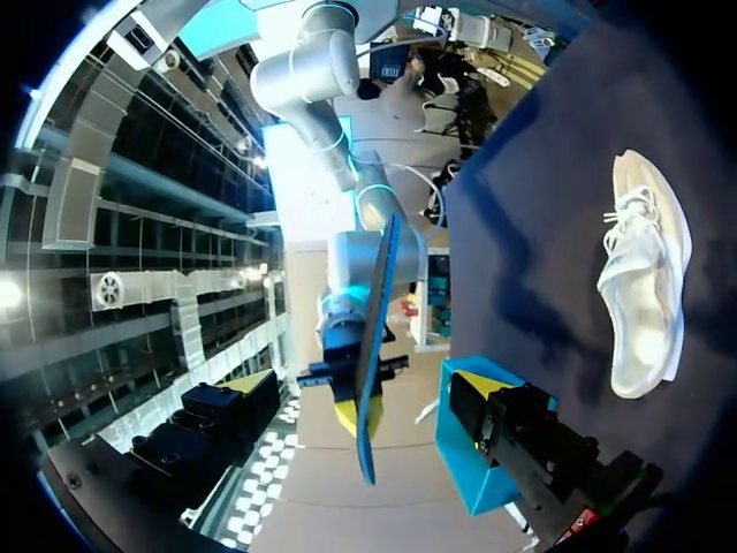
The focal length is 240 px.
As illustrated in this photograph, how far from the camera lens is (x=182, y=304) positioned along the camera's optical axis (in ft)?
12.92

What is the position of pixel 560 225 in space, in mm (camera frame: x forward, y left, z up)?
(338, -362, 107)

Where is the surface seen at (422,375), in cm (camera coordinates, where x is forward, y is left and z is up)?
(267.7, -66.0, -109.1)

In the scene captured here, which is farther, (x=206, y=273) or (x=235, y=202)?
(x=235, y=202)

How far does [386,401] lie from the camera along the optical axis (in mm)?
2492

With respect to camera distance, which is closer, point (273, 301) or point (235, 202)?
point (235, 202)

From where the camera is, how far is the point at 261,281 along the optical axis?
7.19 m

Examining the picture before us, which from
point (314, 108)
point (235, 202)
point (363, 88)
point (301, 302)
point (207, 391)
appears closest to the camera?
point (207, 391)

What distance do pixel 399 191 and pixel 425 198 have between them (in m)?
0.25

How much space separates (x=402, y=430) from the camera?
220.3cm

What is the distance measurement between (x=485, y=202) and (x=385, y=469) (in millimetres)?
2246

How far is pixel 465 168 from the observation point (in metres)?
0.73

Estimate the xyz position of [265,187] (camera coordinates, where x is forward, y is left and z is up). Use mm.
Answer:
(7039, 3277, 3102)

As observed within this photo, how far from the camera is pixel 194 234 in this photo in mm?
4666

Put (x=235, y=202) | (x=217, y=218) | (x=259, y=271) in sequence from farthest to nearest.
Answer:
1. (x=259, y=271)
2. (x=235, y=202)
3. (x=217, y=218)

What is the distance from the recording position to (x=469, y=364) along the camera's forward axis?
2.009ft

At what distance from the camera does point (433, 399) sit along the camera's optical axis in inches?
98.09

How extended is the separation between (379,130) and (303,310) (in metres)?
1.93

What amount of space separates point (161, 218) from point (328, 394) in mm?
4763

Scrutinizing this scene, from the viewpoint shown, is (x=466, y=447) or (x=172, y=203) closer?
(x=466, y=447)

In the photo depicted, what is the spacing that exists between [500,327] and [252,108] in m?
7.63

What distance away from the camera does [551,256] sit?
37.5 cm

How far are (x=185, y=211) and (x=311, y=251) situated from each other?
4.46 metres
